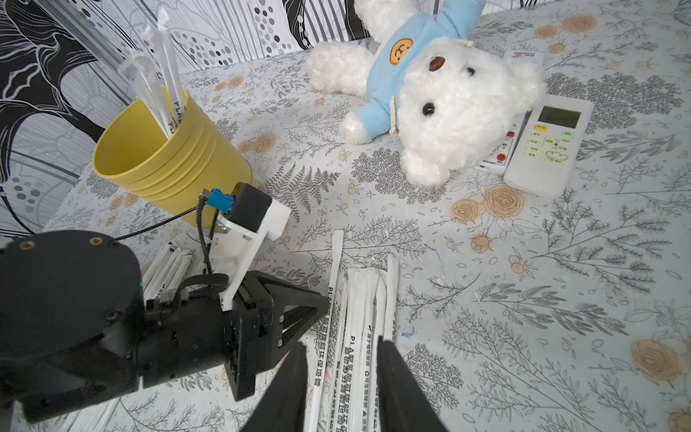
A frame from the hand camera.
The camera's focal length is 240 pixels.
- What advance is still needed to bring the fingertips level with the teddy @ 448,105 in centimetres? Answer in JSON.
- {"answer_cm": 19.3}
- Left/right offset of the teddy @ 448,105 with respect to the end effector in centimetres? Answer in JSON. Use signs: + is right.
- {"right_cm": 10.1}
